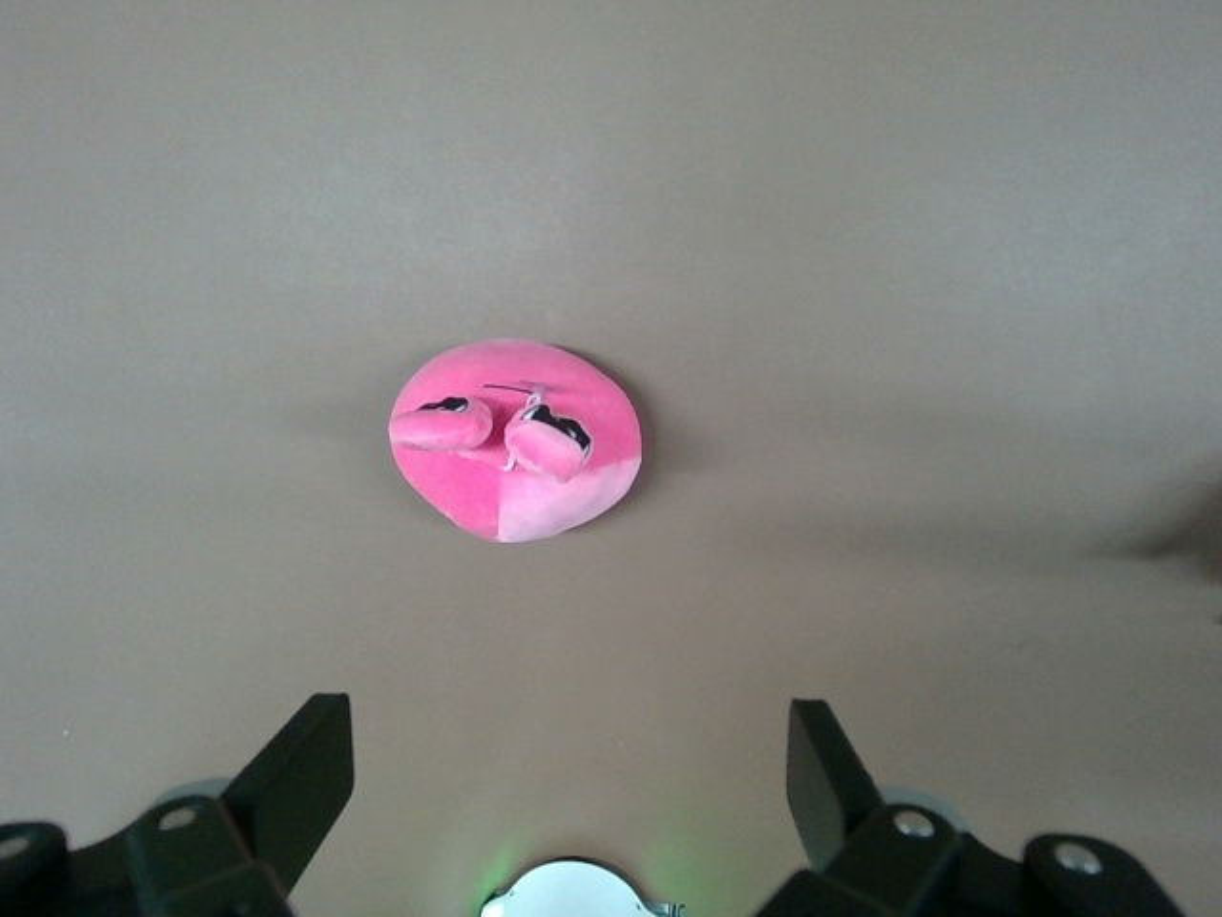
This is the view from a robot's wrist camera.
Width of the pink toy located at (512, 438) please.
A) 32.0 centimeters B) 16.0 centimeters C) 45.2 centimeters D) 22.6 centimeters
B
